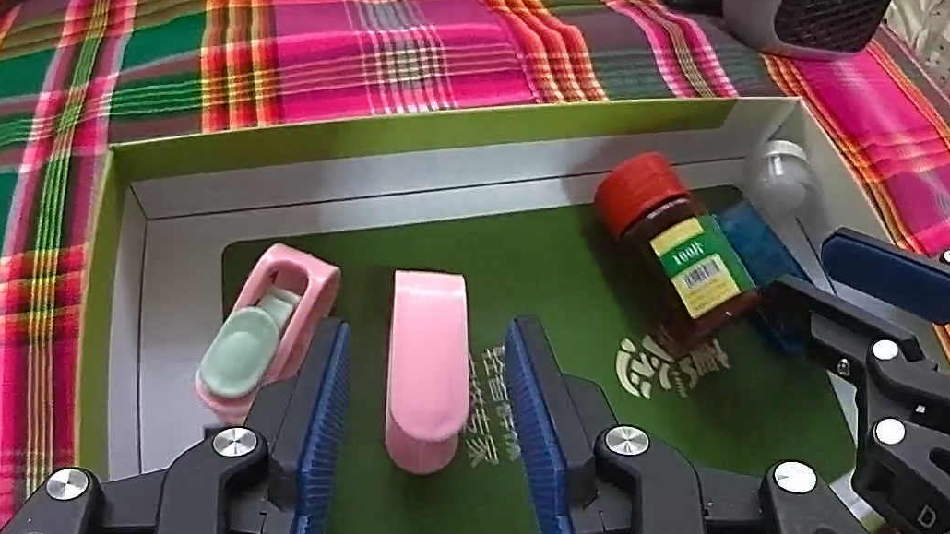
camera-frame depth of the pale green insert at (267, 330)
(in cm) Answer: 12.5 cm
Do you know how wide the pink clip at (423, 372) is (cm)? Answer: 1.8 cm
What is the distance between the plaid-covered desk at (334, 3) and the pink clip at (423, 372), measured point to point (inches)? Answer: 7.1 in
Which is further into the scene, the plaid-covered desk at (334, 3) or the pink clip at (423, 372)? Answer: the plaid-covered desk
